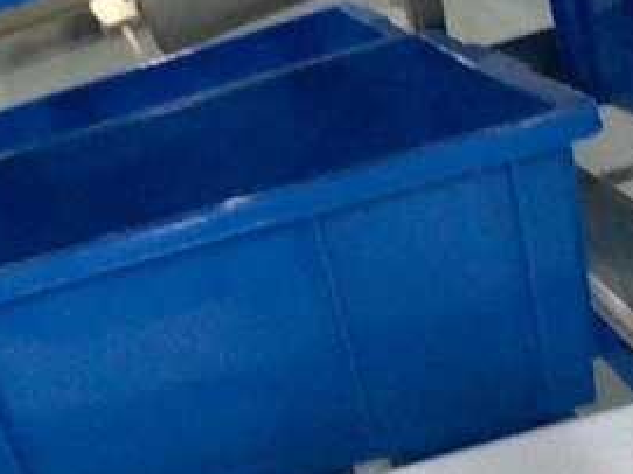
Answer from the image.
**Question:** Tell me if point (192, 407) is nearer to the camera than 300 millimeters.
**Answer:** nope

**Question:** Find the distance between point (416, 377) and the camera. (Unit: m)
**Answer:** 0.502 meters

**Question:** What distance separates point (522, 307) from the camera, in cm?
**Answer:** 49.5 centimeters

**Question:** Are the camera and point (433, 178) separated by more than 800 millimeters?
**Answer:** nope

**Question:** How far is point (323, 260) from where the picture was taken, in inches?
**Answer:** 18.3 inches

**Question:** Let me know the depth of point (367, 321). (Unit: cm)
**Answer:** 48.6 centimeters

